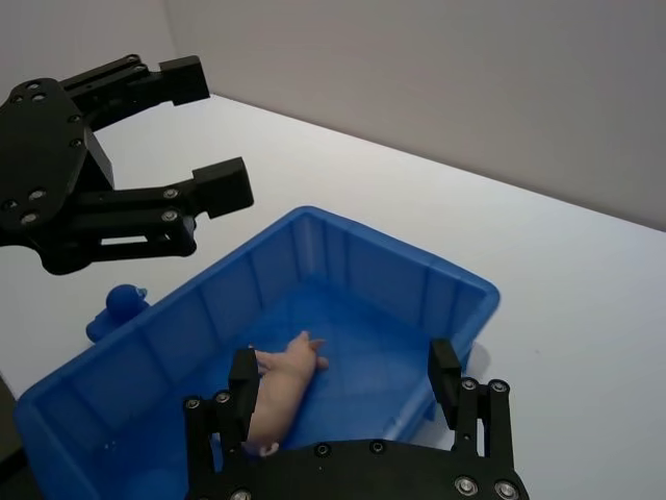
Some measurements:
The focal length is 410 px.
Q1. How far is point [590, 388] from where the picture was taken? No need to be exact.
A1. 29cm.

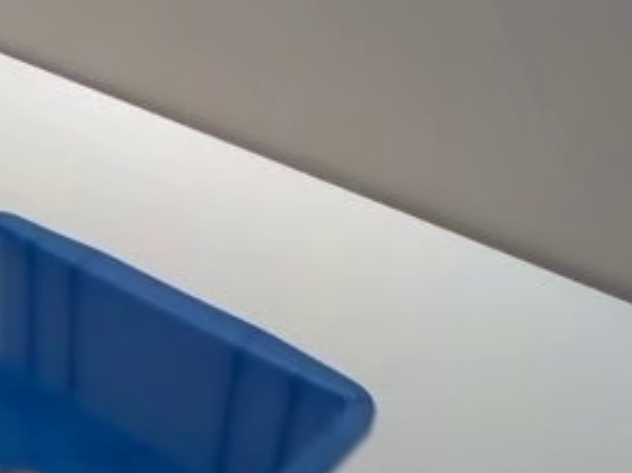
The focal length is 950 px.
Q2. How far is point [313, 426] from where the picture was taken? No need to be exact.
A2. 33cm.

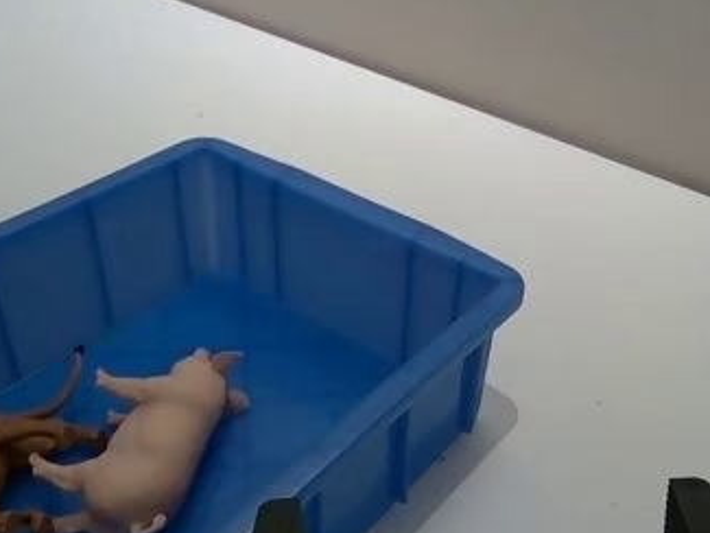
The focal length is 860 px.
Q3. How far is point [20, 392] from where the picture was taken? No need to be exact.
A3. 36cm.

